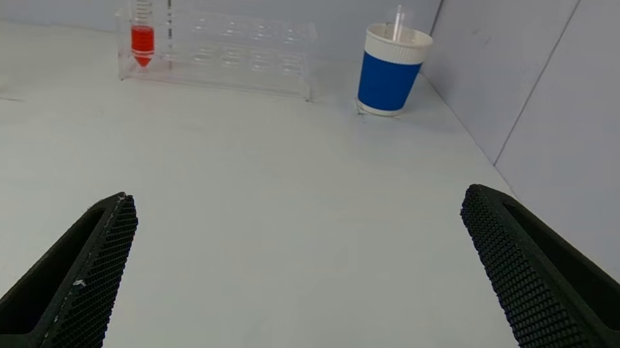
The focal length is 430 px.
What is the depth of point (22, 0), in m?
0.64
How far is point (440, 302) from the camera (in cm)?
29.2
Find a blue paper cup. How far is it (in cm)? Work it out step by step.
Location: (393, 58)
Endpoints: (383, 115), (398, 40)
Span in pixels = √((398 − 383)² + (115 − 40)²) = 76 px
Actual span ≈ 8.6 cm
Depth = focal length × actual span ÷ span in pixels = 430 × 8.6 ÷ 76 = 48.7 cm
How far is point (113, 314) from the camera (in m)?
0.25
